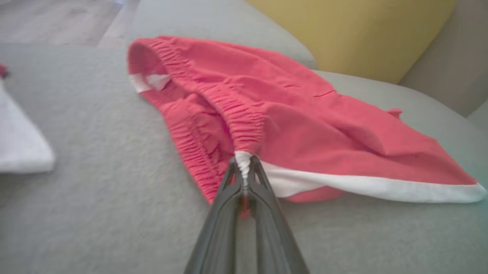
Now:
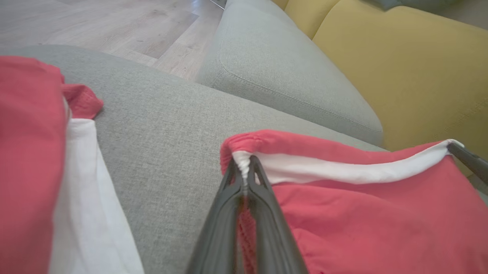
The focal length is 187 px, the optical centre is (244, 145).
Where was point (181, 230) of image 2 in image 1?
[84, 126]
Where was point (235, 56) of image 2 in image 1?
[152, 22]
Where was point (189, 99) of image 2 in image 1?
[94, 54]
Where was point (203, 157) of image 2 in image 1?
[107, 86]
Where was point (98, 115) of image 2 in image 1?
[6, 77]
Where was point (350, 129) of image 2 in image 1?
hidden
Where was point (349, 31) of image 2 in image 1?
out of view
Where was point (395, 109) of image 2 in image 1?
[322, 38]
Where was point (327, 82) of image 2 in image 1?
[252, 27]
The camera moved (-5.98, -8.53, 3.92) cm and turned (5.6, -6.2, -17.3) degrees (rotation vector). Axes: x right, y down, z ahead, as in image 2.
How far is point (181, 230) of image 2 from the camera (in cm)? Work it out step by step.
Match in image 1: (84, 126)
Lens distortion: small
Corrected for the turn = (84, 126) rotated by (-5.6, 6.2, 17.3) degrees = (127, 105)
Disparity in y = 105 - 230 = -125 px
Pixels from centre = 105 - 145 = -40 px
Depth = (focal length · move down - pixels from centre · move ahead) / disparity = (187 · (-8.53) - (-40) · 3.92) / (-125) = (-1595.11 - (-156.8)) / (-125) = -1438.31 / (-125) = 11.5 cm
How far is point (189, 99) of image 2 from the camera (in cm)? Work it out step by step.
Match in image 1: (94, 54)
Lens distortion: too large to triangulate
Estimated depth ≈ 21.7 cm
